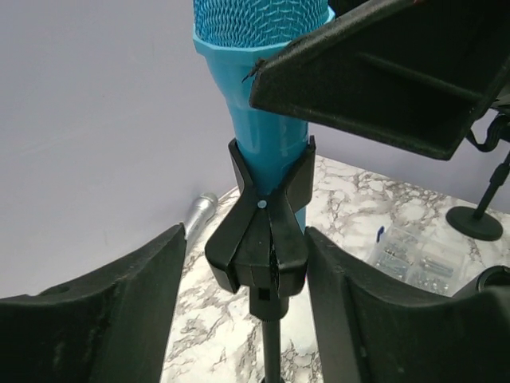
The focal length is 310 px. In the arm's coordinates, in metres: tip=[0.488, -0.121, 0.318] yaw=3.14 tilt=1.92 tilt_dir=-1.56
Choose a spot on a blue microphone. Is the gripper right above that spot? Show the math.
Blue microphone: at (236, 32)
Spot straight below the gripper: (243, 234)
Offset right in the picture ≈ -0.004 m
Offset up in the picture ≈ -0.007 m, after correcting for the viewing angle (in raw pixels, the point is above the landing spot)
Picture right, in the arm's axes = (cos(yaw), sin(yaw)) = (cos(3.14), sin(3.14)) = (-1.000, 0.002)
Picture up, in the arm's axes = (-sin(yaw), cos(yaw)) = (-0.002, -1.000)
Move = offset right · picture right + offset up · picture up = -0.004 · (-1.000, 0.002) + (-0.007) · (-0.002, -1.000) = (0.004, 0.007) m
Goal = tip + move = (0.488, -0.121) + (0.004, 0.007) = (0.492, -0.114) m
Distance to move = √(0.004² + 0.007²) = 0.008 m
Lined up (within 0.02 m)? 0.008 < 0.02, so yes
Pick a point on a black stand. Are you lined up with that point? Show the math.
Black stand: at (257, 250)
Spot straight below the gripper: (243, 234)
Offset right in the picture ≈ 0.006 m
Offset up in the picture ≈ -0.032 m
Picture right, in the arm's axes = (cos(yaw), sin(yaw)) = (cos(3.14), sin(3.14)) = (-1.000, 0.002)
Picture up, in the arm's axes = (-sin(yaw), cos(yaw)) = (-0.002, -1.000)
Move = offset right · picture right + offset up · picture up = 0.006 · (-1.000, 0.002) + (-0.032) · (-0.002, -1.000) = (-0.006, 0.032) m
Goal = tip + move = (0.488, -0.121) + (-0.006, 0.032) = (0.482, -0.089) m
Distance to move = √((-0.006)² + 0.032²) = 0.033 m
Lined up (within 0.02 m)? 0.033 ≥ 0.02, so no
